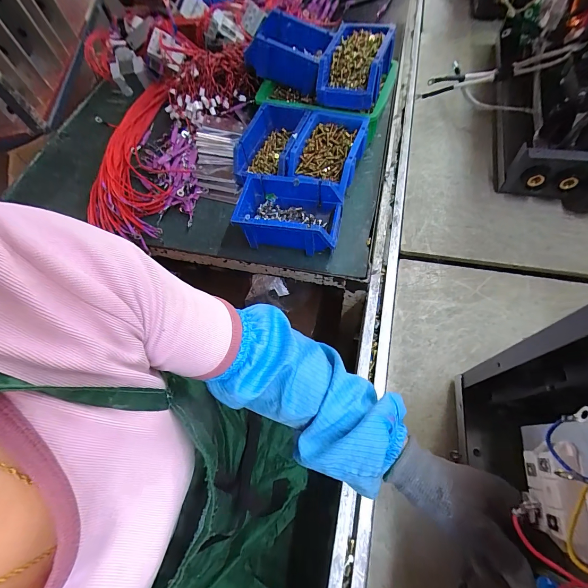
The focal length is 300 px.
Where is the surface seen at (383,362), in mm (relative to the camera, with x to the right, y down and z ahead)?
(129, 99, 434)

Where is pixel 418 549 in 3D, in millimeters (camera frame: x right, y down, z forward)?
(141, 288, 338)

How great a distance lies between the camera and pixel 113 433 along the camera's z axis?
0.19 meters

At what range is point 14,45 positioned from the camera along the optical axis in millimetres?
1032

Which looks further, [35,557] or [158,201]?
[158,201]

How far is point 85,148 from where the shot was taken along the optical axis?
0.68 meters

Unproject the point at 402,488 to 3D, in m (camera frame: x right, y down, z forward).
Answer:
(0.105, 0.188, 0.289)

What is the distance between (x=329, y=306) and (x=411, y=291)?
401mm

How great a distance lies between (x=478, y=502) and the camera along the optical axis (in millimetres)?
261

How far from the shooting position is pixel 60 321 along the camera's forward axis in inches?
6.52

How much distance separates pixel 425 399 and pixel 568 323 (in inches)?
9.22

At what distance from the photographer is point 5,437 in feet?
0.49

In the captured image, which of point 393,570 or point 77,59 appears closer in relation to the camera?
point 393,570

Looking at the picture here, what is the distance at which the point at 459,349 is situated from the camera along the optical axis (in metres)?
0.43

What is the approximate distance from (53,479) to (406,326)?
422mm

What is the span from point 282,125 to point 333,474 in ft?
1.98

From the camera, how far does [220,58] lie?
23.24 inches

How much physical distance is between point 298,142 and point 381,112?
0.23 m

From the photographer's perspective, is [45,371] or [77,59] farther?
[77,59]

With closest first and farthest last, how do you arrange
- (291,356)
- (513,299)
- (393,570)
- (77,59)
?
(291,356), (393,570), (513,299), (77,59)

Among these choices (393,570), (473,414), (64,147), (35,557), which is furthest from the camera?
(64,147)

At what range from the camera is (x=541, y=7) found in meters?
0.56

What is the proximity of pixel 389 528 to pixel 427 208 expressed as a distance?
497 mm
